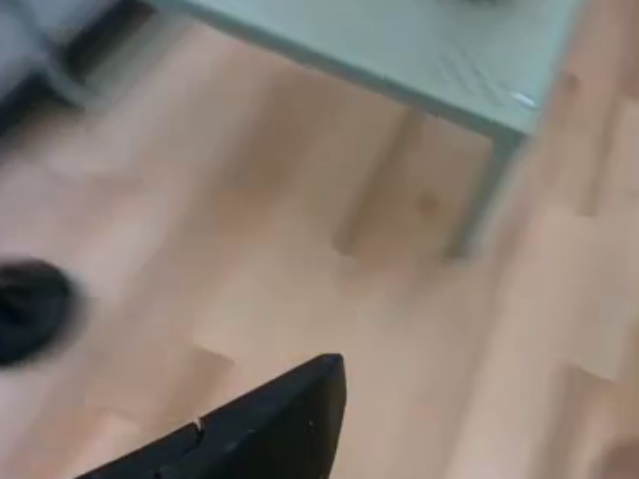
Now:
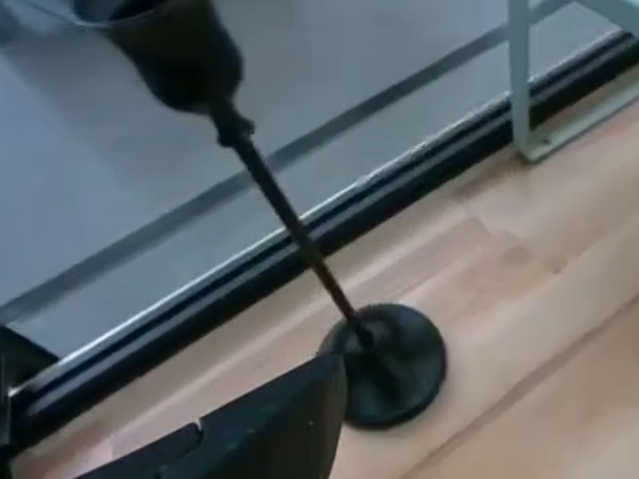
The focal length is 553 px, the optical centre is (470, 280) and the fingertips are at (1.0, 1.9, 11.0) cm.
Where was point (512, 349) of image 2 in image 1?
[127, 255]
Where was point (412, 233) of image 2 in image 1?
out of view
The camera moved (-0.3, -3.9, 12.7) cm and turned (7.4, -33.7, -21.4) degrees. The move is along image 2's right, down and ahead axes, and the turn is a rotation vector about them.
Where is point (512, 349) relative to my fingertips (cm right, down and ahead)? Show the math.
Match in image 1: (127, 255)
Lens distortion: small
Without the rotation = (127, 255) rotated by (-7.4, 33.7, 21.4) degrees = (497, 276)
Parallax in y = 276 - 349 = -73 px
Pixels from centre = 276 - 280 = -4 px
Depth = (focal length * move down - pixels from centre * move ahead) / parallax = (553 * (-3.9) - (-4) * 12.7) / (-73) = (-2156.7 - (-50.8)) / (-73) = -2105.9 / (-73) = 28.8 cm
Right of the camera = (x - centre x) * depth / focal length = (512 - 470) * 28.8 / 553 = 2.2 cm
Down from the camera = (y - centre y) * depth / focal length = (349 - 280) * 28.8 / 553 = 3.6 cm
From the fingertips = (right, down, depth) - fingertips = (2.2, 3.6, 28.8) - (1.0, 1.9, 11.0) = (1.2, 1.7, 17.8) cm
Between the fingers? no
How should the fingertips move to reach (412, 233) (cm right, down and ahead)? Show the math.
Match in image 1: out of view, so can't triangulate
Depth by eye ~ 33.1 cm
Right of the camera = (x - centre x) * depth / focal length = (412 - 470) * 33.1 / 553 = -3.5 cm
Down from the camera = (y - centre y) * depth / focal length = (233 - 280) * 33.1 / 553 = -2.8 cm
From the fingertips = (right, down, depth) - fingertips = (-3.5, -2.8, 33.1) - (1.0, 1.9, 11.0) = (-4.5, -4.7, 22.1) cm
Between the fingers? no
